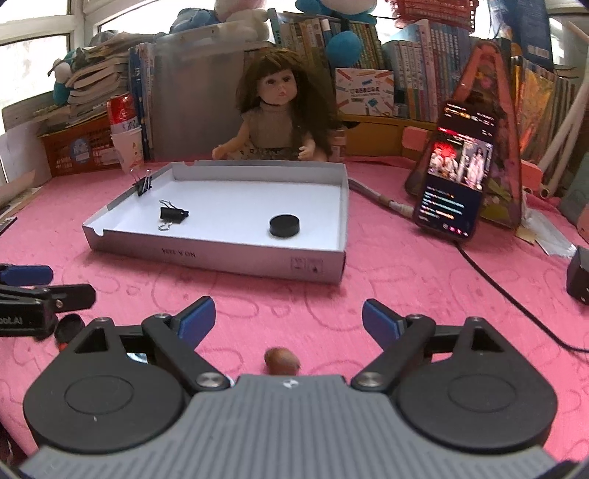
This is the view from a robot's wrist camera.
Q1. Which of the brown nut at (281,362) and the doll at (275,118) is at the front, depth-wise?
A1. the brown nut

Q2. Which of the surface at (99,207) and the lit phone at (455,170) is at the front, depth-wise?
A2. the lit phone at (455,170)

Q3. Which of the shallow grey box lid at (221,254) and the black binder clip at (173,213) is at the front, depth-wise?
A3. the shallow grey box lid

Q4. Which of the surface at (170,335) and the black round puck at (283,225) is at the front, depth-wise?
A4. the surface at (170,335)

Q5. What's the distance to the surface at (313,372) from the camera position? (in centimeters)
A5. 16.4 centimeters

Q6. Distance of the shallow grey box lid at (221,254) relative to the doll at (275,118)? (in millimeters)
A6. 310 millimeters

